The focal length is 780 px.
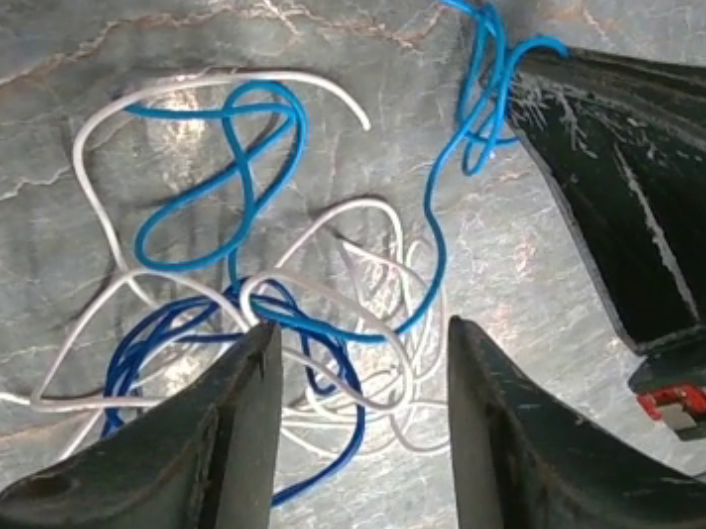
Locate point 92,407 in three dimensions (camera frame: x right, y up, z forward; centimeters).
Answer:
(-7.1, -3.9, 21.5)

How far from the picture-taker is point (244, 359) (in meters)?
0.122

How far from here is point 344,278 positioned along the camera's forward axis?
22.9 cm

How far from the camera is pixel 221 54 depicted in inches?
6.66

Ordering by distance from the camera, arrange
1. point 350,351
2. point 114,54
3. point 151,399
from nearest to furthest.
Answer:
point 114,54 < point 151,399 < point 350,351

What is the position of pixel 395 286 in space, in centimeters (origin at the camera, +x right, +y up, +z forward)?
(1.3, -0.7, 24.2)

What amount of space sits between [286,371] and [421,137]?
0.084 meters

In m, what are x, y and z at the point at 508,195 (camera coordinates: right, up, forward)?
(0.048, 0.022, 0.239)

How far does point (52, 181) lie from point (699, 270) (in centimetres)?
14.3

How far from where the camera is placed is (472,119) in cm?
21.1

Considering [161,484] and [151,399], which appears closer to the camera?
[161,484]

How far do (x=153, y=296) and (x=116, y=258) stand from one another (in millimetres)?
18

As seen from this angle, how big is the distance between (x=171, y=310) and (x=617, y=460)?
14.6 cm

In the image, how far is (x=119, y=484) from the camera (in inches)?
2.99

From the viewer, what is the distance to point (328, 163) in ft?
0.658

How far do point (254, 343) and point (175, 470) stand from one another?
0.170 feet

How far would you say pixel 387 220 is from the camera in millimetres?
223

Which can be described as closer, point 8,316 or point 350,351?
point 8,316

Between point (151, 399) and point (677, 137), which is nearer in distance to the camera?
point (677, 137)

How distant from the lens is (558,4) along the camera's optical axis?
0.203 meters

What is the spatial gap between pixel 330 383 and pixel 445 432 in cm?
7.6

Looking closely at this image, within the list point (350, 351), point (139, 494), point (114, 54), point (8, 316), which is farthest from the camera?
point (350, 351)

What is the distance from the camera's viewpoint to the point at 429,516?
34.7cm
